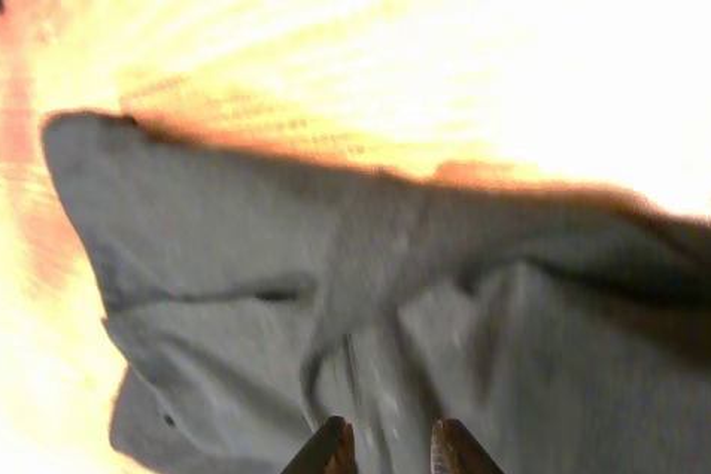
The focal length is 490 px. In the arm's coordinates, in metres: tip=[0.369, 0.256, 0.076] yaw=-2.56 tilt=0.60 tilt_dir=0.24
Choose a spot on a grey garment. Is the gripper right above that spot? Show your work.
Grey garment: at (641, 349)
Going straight down, the gripper lands at: (511, 334)
Error right in the image: about 0.037 m
Error up in the image: about 0.003 m
Image right, in the arm's axes = (cos(yaw), sin(yaw)) = (cos(-2.56), sin(-2.56)) = (-0.836, -0.549)
Image up, in the arm's axes = (-sin(yaw), cos(yaw)) = (0.549, -0.836)
Move = error right * image right + error up * image up = 0.037 * (-0.836, -0.549) + 0.003 * (0.549, -0.836) = (-0.029, -0.023) m
Goal = tip + move = (0.369, 0.256) + (-0.029, -0.023) = (0.340, 0.233) m
Distance to move = sqrt((-0.029)^2 + (-0.023)^2) = 0.037 m
Lined up (within 0.02 m)? 0.037 >= 0.02, so no
